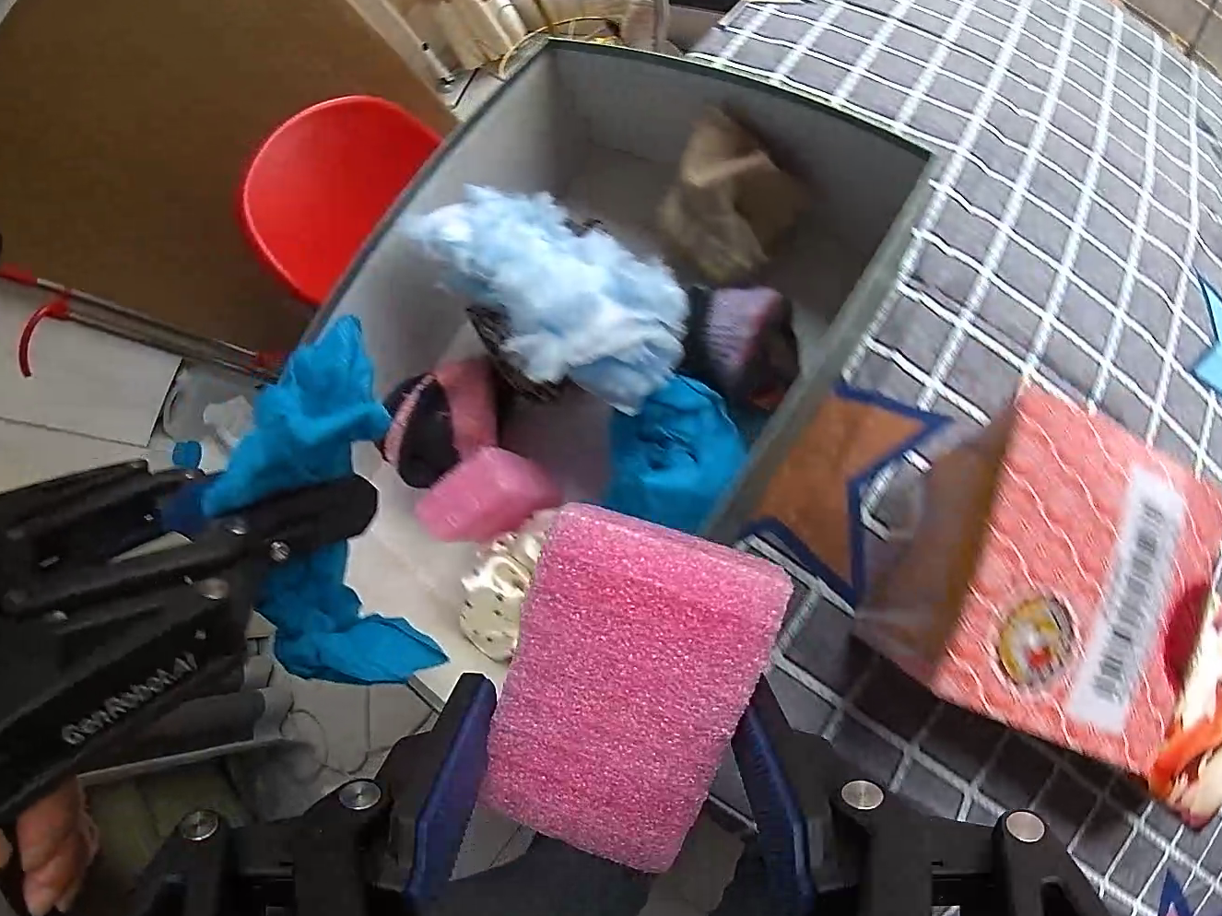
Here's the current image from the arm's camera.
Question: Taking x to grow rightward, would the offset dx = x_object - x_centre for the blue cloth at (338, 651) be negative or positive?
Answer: Negative.

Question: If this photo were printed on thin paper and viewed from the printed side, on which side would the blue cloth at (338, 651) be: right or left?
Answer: Left.

